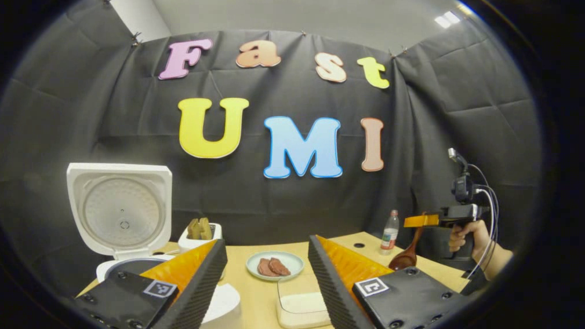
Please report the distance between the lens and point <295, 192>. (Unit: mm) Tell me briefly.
That's 866 mm.
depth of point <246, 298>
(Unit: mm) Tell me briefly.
I'd say 410 mm.
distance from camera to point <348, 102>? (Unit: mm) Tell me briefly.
It's about 945 mm away.
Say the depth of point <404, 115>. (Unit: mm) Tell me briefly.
About 849 mm from the camera.
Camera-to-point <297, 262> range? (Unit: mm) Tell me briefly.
Looks like 644 mm.
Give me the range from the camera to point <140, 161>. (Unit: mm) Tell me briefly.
Roughly 679 mm from the viewpoint.
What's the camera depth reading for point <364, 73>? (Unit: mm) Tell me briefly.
The depth is 999 mm.
